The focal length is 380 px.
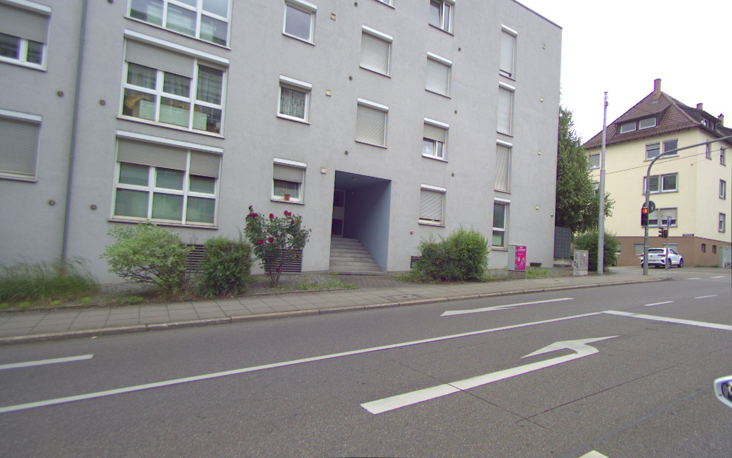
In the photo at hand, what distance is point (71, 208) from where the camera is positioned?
9852 millimetres

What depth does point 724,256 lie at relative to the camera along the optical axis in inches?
1175

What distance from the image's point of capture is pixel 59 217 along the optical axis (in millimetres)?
9713

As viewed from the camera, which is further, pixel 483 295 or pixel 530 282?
pixel 530 282

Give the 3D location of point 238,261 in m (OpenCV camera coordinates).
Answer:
(-3.30, 0.72, 9.48)

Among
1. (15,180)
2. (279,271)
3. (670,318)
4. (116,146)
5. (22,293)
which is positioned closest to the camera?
(670,318)

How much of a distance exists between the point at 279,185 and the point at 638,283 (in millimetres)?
13310

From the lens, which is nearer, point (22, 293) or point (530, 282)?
point (22, 293)

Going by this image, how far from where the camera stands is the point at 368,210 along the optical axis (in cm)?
1624

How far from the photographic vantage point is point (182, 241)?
29.8ft

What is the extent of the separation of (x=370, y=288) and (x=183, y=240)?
5.08 m

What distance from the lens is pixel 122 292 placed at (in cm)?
900

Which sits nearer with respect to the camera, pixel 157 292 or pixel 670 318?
pixel 670 318

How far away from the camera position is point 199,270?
932 centimetres

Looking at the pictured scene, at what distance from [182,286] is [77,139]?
4878 mm

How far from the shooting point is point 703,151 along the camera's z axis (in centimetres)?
3278

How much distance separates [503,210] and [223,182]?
13.2 metres

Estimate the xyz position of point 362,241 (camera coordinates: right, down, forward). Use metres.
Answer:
(-0.26, 0.39, 16.48)

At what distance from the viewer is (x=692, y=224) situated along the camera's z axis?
31.1 m

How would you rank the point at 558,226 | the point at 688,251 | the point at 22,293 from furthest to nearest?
the point at 688,251 → the point at 558,226 → the point at 22,293

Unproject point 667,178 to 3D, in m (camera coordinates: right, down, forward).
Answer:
(28.17, -4.85, 35.42)

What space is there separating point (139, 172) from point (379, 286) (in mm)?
7644

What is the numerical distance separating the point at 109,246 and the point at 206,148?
13.7 ft
